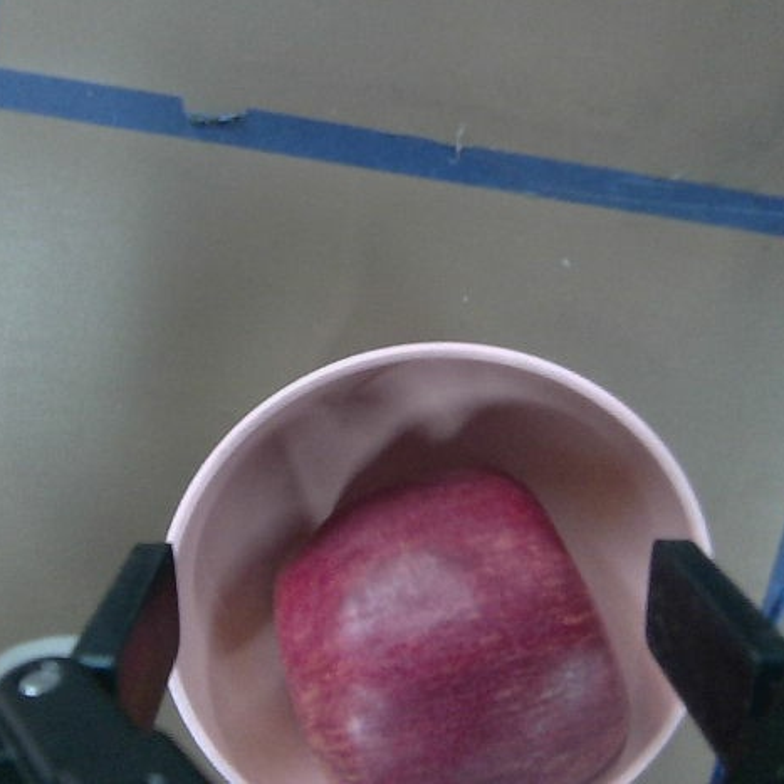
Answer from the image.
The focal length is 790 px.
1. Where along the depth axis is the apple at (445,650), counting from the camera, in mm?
156 mm
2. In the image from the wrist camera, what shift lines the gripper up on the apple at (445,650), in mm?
7 mm right, 14 mm down
